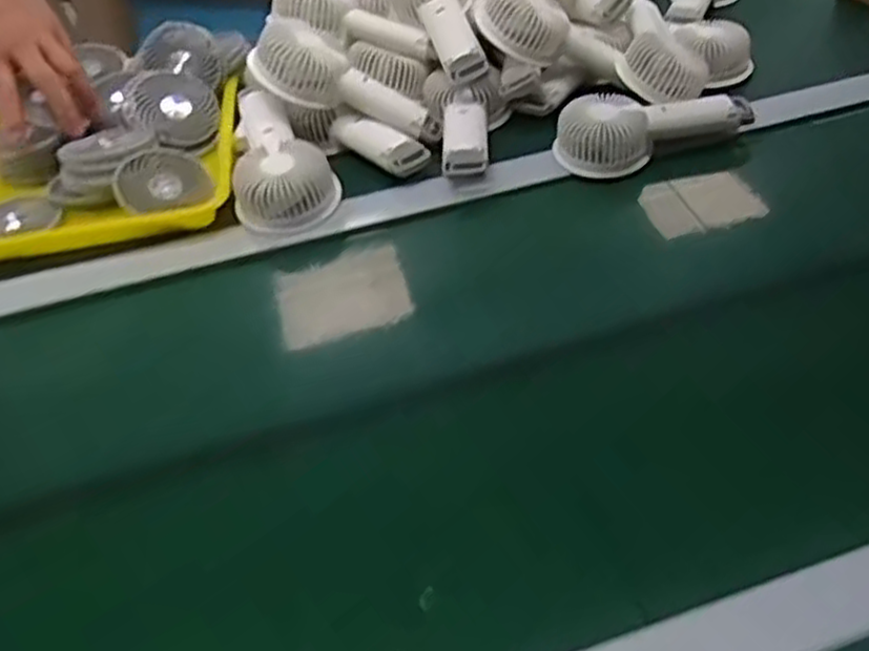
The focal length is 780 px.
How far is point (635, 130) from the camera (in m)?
0.696
